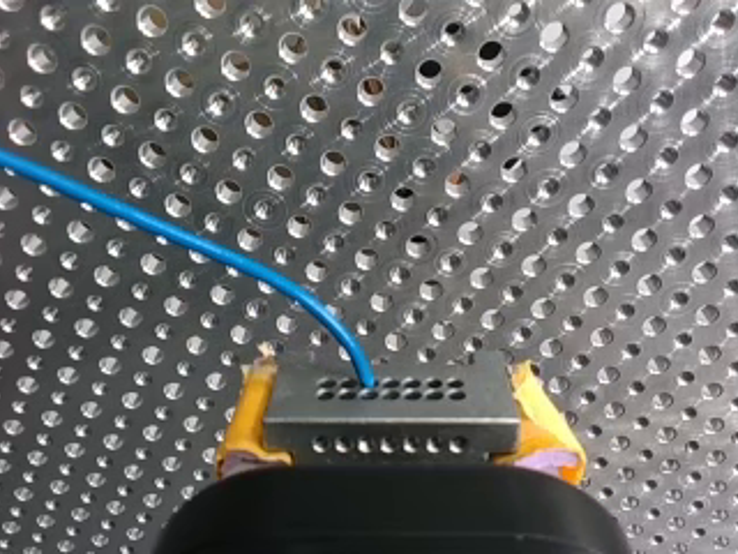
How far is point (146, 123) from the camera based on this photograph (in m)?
0.24

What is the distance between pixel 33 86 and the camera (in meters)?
0.24

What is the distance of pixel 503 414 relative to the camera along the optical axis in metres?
0.11

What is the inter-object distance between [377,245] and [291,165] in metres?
0.04

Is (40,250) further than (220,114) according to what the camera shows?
Yes

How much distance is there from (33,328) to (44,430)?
2.27 inches

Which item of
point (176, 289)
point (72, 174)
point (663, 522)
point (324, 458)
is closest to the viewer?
point (324, 458)

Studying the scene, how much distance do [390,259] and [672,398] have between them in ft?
0.45

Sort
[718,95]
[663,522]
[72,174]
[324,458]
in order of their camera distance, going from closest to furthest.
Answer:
[324,458] < [718,95] < [72,174] < [663,522]

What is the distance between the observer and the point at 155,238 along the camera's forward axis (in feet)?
0.87

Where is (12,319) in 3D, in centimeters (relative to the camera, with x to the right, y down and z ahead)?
(-14.8, 1.8, 29.1)

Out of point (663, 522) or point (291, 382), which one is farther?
point (663, 522)

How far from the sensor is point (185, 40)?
0.743 feet

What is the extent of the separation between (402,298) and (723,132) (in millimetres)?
126

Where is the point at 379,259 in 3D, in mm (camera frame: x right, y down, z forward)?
(4, -7, 264)

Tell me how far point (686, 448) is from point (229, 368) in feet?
0.68

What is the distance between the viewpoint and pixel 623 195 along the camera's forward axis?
0.810 feet

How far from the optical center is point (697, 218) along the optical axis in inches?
9.87

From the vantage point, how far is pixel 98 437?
0.32 metres

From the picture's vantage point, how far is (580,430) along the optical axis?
1.000 feet

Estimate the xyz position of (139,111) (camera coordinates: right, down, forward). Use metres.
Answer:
(-0.078, -0.056, 0.239)

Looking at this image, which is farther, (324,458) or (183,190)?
(183,190)

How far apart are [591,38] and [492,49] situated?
0.03 m
